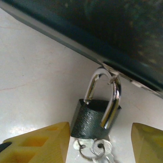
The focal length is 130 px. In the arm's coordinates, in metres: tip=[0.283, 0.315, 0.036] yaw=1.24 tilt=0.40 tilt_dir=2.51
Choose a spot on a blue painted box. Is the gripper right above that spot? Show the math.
Blue painted box: pixel (144, 40)
Spot straight below the gripper: (101, 129)
Gap right in the picture ≈ 0.004 m
Gap up in the picture ≈ 0.050 m
Picture right, in the arm's axes = (cos(yaw), sin(yaw)) = (cos(1.24), sin(1.24)) = (0.325, 0.946)
Picture up, in the arm's axes = (-sin(yaw), cos(yaw)) = (-0.946, 0.325)
Move = gap right · picture right + gap up · picture up = 0.004 · (0.325, 0.946) + 0.050 · (-0.946, 0.325) = (-0.046, 0.020) m
Target = tip + move = (0.283, 0.315) + (-0.046, 0.020) = (0.237, 0.335) m
Distance to move = √((-0.046)² + 0.020²) = 0.050 m
Lined up (within 0.02 m)? 0.050 ≥ 0.02, so no
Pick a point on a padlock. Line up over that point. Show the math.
Padlock: pixel (92, 119)
Spot straight below the gripper: (101, 129)
Gap right in the picture ≈ -0.006 m
Gap up in the picture ≈ 0.009 m
Picture right, in the arm's axes = (cos(yaw), sin(yaw)) = (cos(1.24), sin(1.24)) = (0.325, 0.946)
Picture up, in the arm's axes = (-sin(yaw), cos(yaw)) = (-0.946, 0.325)
Move = gap right · picture right + gap up · picture up = -0.006 · (0.325, 0.946) + 0.009 · (-0.946, 0.325) = (-0.010, -0.003) m
Target = tip + move = (0.283, 0.315) + (-0.010, -0.003) = (0.273, 0.312) m
Distance to move = √((-0.010)² + (-0.003)²) = 0.010 m
Lined up to begin with (within 0.02 m)? 0.010 < 0.02, so yes
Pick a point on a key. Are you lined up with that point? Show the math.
Key: pixel (102, 148)
Spot straight below the gripper: (101, 129)
Gap right in the picture ≈ 0.002 m
Gap up in the picture ≈ -0.019 m
Picture right, in the arm's axes = (cos(yaw), sin(yaw)) = (cos(1.24), sin(1.24)) = (0.325, 0.946)
Picture up, in the arm's axes = (-sin(yaw), cos(yaw)) = (-0.946, 0.325)
Move = gap right · picture right + gap up · picture up = 0.002 · (0.325, 0.946) + (-0.019) · (-0.946, 0.325) = (0.019, -0.004) m
Target = tip + move = (0.283, 0.315) + (0.019, -0.004) = (0.302, 0.311) m
Distance to move = √(0.019² + (-0.004)²) = 0.019 m
Lined up (within 0.02 m)? 0.019 < 0.02, so yes
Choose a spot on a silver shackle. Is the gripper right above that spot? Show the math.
Silver shackle: pixel (113, 91)
Spot straight below the gripper: (101, 129)
Gap right in the picture ≈ 0.003 m
Gap up in the picture ≈ 0.031 m
Picture right, in the arm's axes = (cos(yaw), sin(yaw)) = (cos(1.24), sin(1.24)) = (0.325, 0.946)
Picture up, in the arm's axes = (-sin(yaw), cos(yaw)) = (-0.946, 0.325)
Move = gap right · picture right + gap up · picture up = 0.003 · (0.325, 0.946) + 0.031 · (-0.946, 0.325) = (-0.028, 0.013) m
Target = tip + move = (0.283, 0.315) + (-0.028, 0.013) = (0.255, 0.328) m
Distance to move = √((-0.028)² + 0.013²) = 0.031 m
Lined up (within 0.02 m)? 0.031 ≥ 0.02, so no
